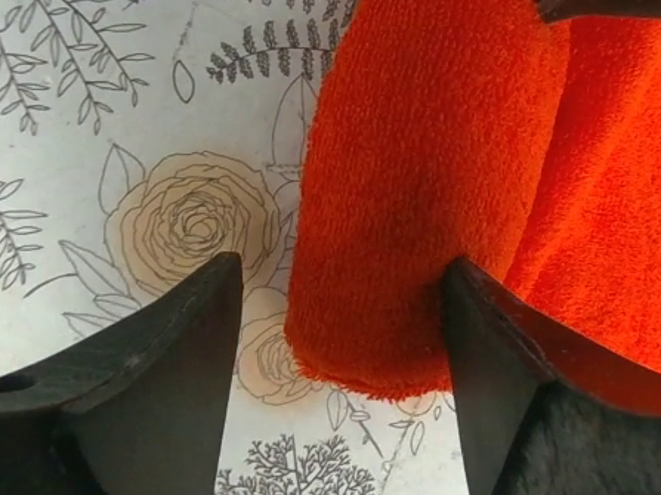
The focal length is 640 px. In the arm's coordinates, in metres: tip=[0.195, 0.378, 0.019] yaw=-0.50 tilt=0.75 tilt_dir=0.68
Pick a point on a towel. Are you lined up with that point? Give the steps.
Towel: at (583, 151)
Where the gripper would land, going straight down: (339, 266)
Error right in the image ≈ 0.064 m
Error up in the image ≈ 0.025 m
Image right, in the arm's axes = (cos(yaw), sin(yaw)) = (cos(-0.50), sin(-0.50)) = (0.878, -0.479)
Image up, in the arm's axes = (-sin(yaw), cos(yaw)) = (0.479, 0.878)
Move = error right × image right + error up × image up = 0.064 × (0.878, -0.479) + 0.025 × (0.479, 0.878) = (0.068, -0.009) m
Target = tip + move = (0.195, 0.378) + (0.068, -0.009) = (0.263, 0.369) m
Distance to move = √(0.068² + (-0.009)²) = 0.069 m
Lined up (within 0.02 m)? 0.069 ≥ 0.02, so no
